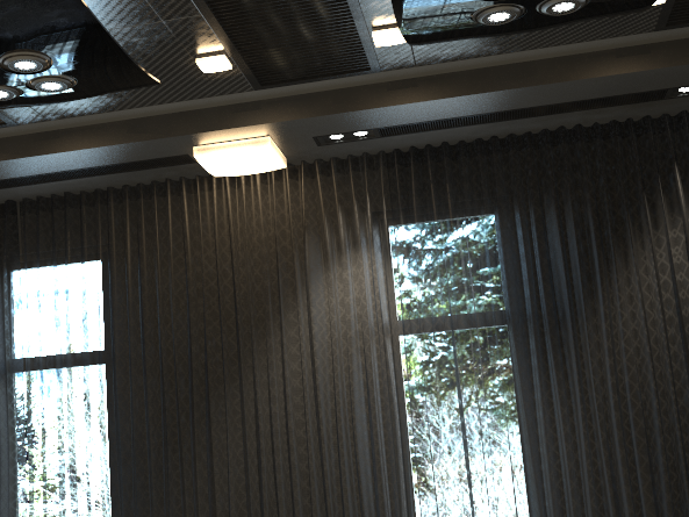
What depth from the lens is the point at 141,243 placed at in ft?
22.8

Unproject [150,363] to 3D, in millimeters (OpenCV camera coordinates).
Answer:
(-1290, 695, 6777)

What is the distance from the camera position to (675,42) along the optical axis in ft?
19.4

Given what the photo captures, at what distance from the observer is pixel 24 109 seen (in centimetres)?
601

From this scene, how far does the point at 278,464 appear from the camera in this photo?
6479 millimetres

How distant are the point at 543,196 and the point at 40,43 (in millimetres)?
3583

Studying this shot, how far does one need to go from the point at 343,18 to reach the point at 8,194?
3.14 meters

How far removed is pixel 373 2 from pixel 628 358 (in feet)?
8.95

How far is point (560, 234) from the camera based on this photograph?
21.3ft

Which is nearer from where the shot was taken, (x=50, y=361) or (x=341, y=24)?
(x=341, y=24)

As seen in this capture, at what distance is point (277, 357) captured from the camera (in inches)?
267

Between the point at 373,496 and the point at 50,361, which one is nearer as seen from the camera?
the point at 373,496

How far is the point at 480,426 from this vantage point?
638 cm

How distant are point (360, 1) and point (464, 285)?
2181 mm

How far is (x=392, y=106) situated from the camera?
6092mm

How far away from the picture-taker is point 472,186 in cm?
675

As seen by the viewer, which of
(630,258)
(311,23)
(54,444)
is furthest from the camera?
(54,444)

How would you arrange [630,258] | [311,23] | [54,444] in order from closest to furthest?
[311,23] → [630,258] → [54,444]

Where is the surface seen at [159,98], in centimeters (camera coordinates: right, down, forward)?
(-109, -95, 603)

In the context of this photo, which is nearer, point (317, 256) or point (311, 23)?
point (311, 23)

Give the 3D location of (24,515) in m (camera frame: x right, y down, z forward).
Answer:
(-2.14, 1.72, 6.78)

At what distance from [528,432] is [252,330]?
1839 millimetres

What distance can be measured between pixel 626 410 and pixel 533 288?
921 millimetres
